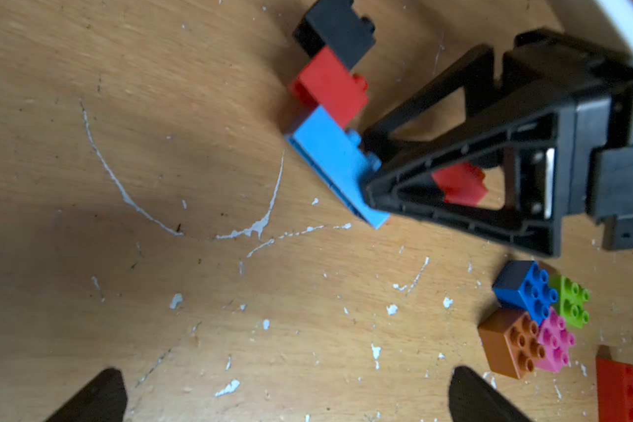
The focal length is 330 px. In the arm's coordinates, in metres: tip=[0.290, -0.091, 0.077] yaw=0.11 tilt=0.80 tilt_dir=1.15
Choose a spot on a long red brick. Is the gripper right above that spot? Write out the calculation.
Long red brick: pixel (623, 407)
Spot straight below the gripper: (209, 337)
Error right in the picture: about 0.344 m
Error up in the picture: about -0.077 m
Picture right, in the arm's axes = (cos(yaw), sin(yaw)) = (cos(0.11), sin(0.11)) = (0.994, 0.110)
Picture up, in the arm's axes = (-sin(yaw), cos(yaw)) = (-0.110, 0.994)
Move = error right * picture right + error up * picture up = 0.344 * (0.994, 0.110) + (-0.077) * (-0.110, 0.994) = (0.350, -0.039) m
Goal = tip + move = (0.290, -0.091) + (0.350, -0.039) = (0.640, -0.130) m
Length of the move = sqrt(0.350^2 + (-0.039)^2) = 0.352 m
Lined up (within 0.02 m)? 0.352 >= 0.02, so no
